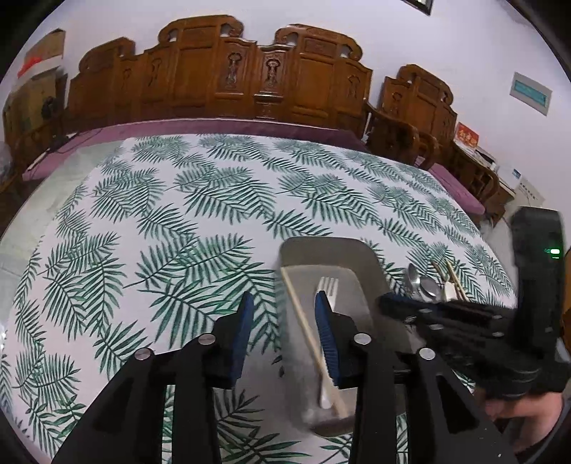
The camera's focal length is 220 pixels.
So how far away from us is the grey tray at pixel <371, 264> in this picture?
Roughly 260 millimeters
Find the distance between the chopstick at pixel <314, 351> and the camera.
Roughly 209 millimeters
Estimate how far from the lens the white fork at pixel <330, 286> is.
Roughly 257 millimeters
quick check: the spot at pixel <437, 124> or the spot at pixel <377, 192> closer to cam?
The spot at pixel <377, 192>
